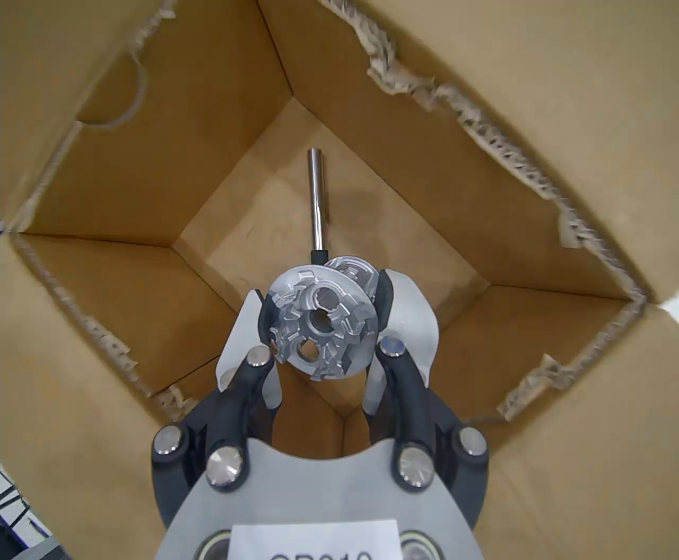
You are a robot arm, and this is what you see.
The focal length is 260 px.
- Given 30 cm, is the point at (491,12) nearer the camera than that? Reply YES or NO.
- YES
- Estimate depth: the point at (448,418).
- Approximately 7.4 cm.
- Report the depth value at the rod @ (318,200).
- It's roughly 26.9 cm from the lens.
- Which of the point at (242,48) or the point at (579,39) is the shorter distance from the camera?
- Going with the point at (579,39).
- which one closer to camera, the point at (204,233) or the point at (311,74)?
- Closer: the point at (311,74)
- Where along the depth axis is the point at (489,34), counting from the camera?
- 11.1 cm or so.
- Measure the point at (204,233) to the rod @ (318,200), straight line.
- That's roughly 13.8 cm.
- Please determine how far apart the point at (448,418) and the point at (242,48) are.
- About 26.3 cm apart.
